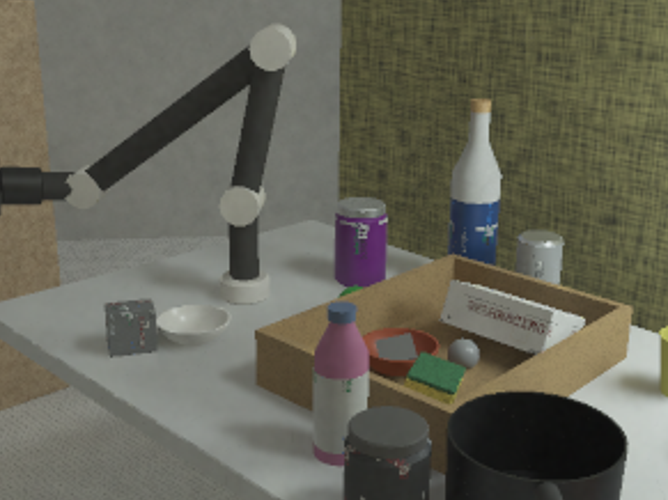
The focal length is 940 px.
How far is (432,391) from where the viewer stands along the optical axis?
1.038 metres

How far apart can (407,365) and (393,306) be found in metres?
0.180

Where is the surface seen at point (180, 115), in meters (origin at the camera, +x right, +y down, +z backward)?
(-0.226, -0.198, -1.403)

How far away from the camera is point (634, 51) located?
53.36 inches

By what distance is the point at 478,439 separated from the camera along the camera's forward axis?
964mm

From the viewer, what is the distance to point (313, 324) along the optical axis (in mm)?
1214

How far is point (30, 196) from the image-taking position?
4.879 feet

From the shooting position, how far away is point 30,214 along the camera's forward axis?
2320 mm

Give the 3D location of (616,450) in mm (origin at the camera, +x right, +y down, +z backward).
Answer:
(273, 194, -897)

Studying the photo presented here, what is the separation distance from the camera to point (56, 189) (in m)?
1.504

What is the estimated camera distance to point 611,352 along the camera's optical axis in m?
1.218
